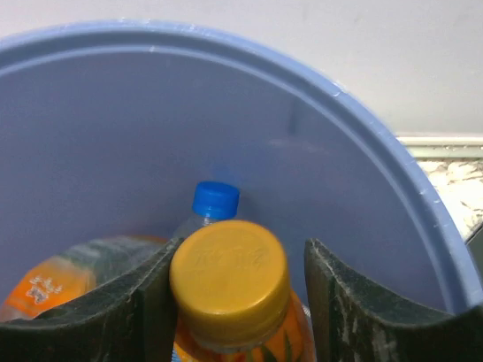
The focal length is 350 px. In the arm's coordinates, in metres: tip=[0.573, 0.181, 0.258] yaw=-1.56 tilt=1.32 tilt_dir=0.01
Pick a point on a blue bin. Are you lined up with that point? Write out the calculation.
Blue bin: pixel (103, 119)
Where the gripper would land if lowered straight down: (247, 247)
Error right in the image: about -0.072 m
Error up in the image: about 0.067 m
Image right, in the arm's axes = (cos(yaw), sin(yaw)) = (cos(-1.56), sin(-1.56)) = (0.011, -1.000)
Image up, in the arm's axes = (-sin(yaw), cos(yaw)) = (1.000, 0.011)
Move = error right * image right + error up * image up = -0.072 * (0.011, -1.000) + 0.067 * (1.000, 0.011) = (0.066, 0.073) m
Goal = tip + move = (0.573, 0.181) + (0.066, 0.073) = (0.639, 0.254) m
Distance to move = sqrt(0.066^2 + 0.073^2) = 0.098 m
Lined up (within 0.02 m)? 0.098 >= 0.02, so no
